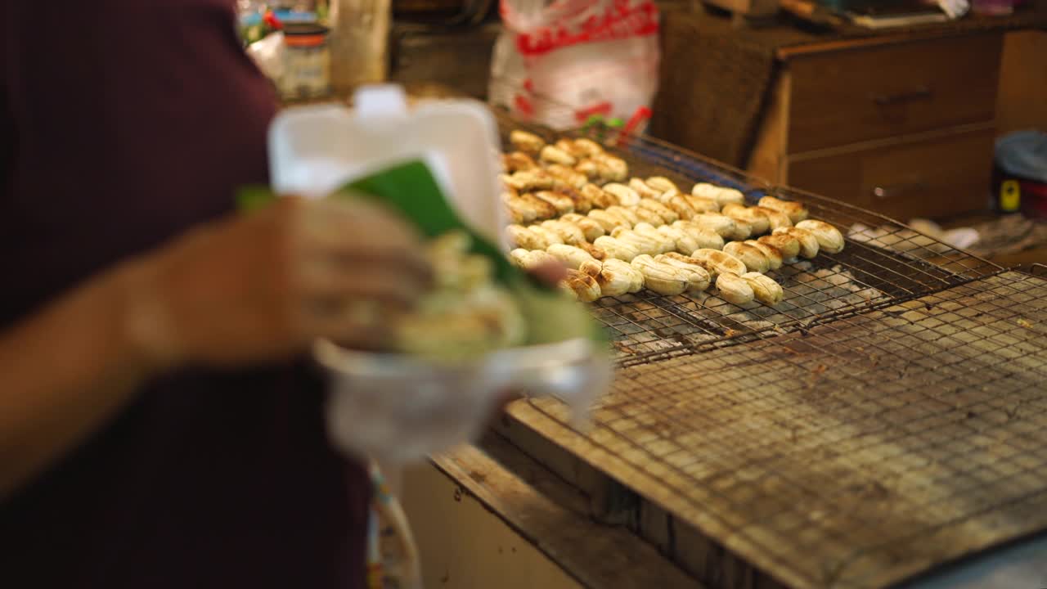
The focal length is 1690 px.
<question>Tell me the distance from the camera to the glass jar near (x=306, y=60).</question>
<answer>Roughly 8.2 ft</answer>
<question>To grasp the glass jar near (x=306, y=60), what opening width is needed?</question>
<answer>Roughly 0.2 ft</answer>
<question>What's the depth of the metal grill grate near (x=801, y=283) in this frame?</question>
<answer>Roughly 6.0 ft</answer>
